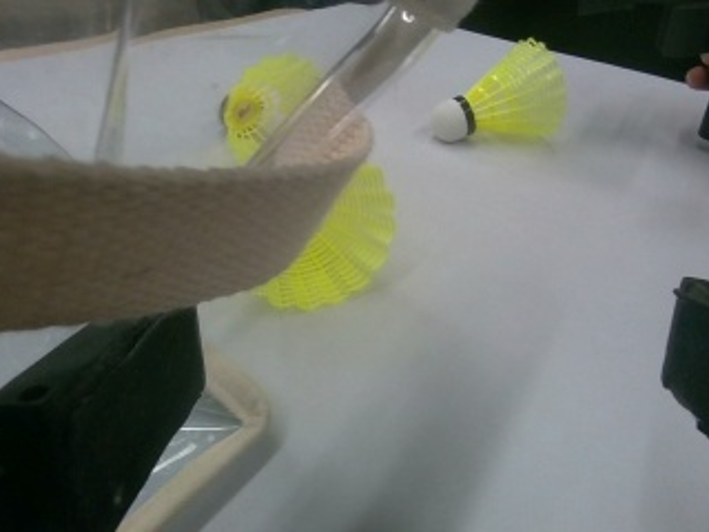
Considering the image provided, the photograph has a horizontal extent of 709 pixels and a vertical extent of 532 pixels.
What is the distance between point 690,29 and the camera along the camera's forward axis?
229 millimetres

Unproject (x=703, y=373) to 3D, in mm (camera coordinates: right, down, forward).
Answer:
(55, 17, 72)

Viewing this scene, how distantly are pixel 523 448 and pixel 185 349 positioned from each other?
0.116m

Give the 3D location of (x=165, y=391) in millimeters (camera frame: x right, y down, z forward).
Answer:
(-29, 19, 76)

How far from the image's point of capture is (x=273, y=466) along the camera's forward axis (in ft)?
0.463

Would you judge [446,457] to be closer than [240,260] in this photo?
No

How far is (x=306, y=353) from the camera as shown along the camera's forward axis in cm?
17.5

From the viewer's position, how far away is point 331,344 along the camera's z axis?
0.178 meters

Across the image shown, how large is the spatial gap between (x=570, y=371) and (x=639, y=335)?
1.64 inches

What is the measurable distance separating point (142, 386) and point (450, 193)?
223 mm

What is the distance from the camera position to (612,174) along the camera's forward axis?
0.301 m

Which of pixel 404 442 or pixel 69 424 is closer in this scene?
pixel 69 424

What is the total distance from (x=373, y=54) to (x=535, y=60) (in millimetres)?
244

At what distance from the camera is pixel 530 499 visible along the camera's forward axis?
0.137 meters

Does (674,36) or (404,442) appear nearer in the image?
(404,442)

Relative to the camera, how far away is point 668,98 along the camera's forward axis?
0.423 m

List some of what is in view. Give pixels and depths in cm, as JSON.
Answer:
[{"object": "beige strap", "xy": [138, 222], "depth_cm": 5.6}, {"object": "shuttlecock", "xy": [342, 249], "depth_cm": 20.3}]

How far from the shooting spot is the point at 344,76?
0.098 metres
